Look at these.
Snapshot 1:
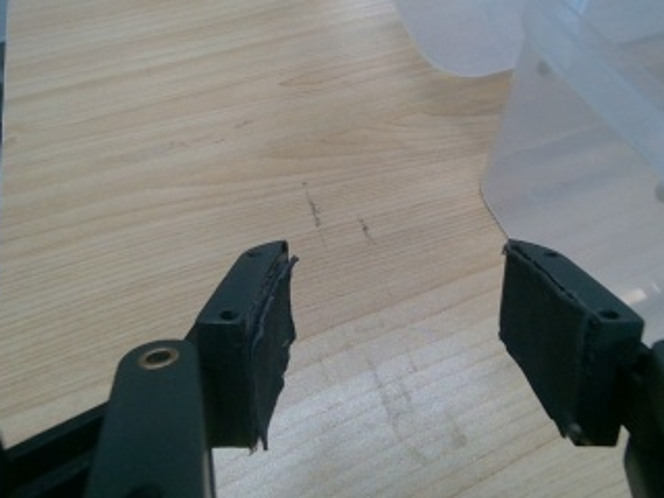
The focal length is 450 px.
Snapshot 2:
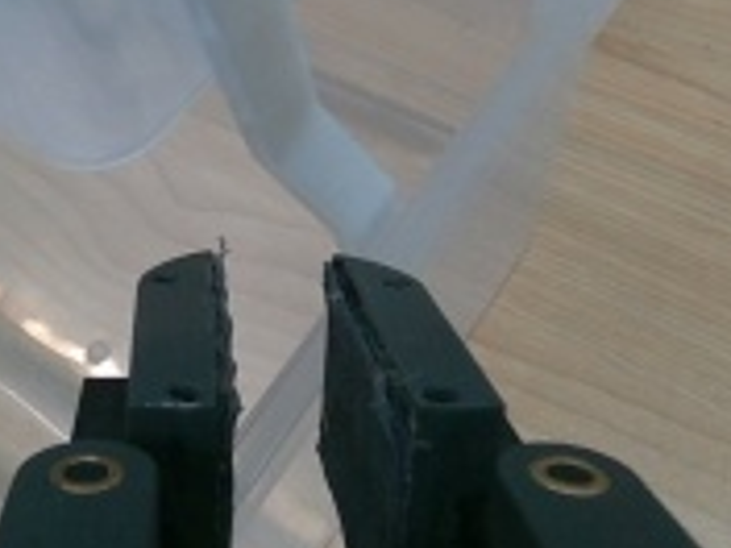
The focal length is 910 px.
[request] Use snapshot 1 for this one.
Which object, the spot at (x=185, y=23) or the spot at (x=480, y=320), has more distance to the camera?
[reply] The more distant is the spot at (x=185, y=23).
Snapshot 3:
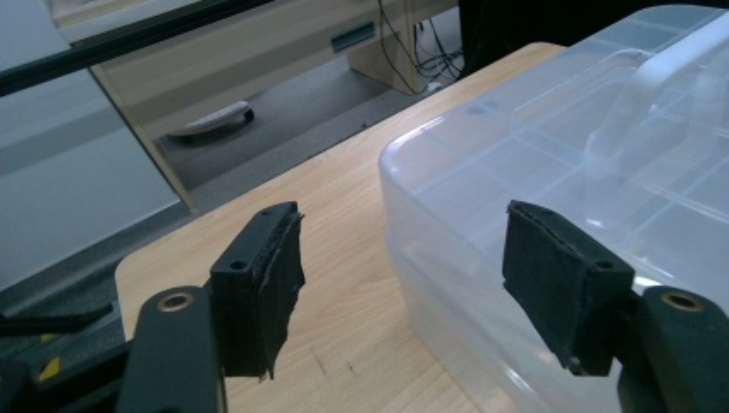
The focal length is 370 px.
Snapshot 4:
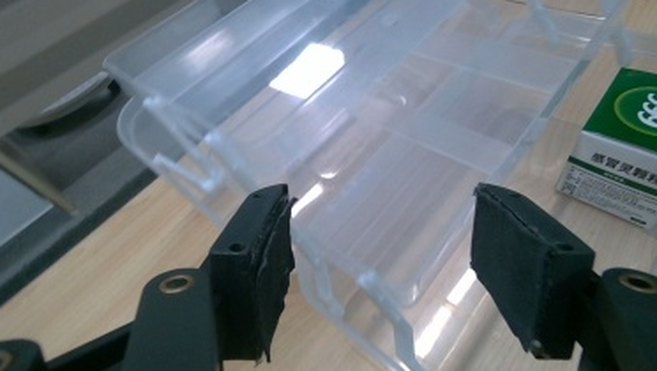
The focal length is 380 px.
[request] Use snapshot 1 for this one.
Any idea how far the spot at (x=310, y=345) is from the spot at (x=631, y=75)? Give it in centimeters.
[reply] It's about 14.5 centimetres.
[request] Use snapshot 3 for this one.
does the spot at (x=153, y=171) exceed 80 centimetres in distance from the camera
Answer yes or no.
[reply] Yes
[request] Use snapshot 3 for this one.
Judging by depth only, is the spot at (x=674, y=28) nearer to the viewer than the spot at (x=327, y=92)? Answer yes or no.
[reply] Yes
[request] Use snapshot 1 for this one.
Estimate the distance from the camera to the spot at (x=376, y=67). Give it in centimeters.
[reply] Roughly 28.3 centimetres.
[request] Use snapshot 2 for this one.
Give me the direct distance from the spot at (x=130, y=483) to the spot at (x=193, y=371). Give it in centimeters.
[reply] I'd say 1.5 centimetres.
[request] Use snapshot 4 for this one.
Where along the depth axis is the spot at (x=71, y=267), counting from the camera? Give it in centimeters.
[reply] That's 40.5 centimetres.
